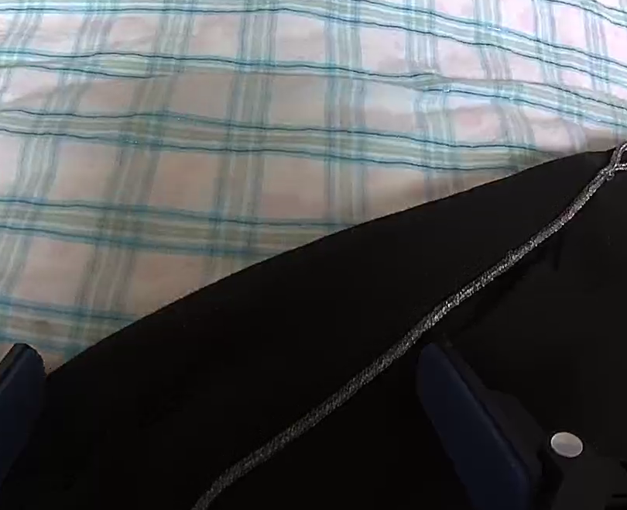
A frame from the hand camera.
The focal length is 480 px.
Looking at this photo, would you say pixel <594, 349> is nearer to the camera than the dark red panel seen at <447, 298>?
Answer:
I can't find the dark red panel in this picture.
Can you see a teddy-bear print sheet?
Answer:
no
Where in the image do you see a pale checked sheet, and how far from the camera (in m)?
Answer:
<205, 70>, 0.15 m
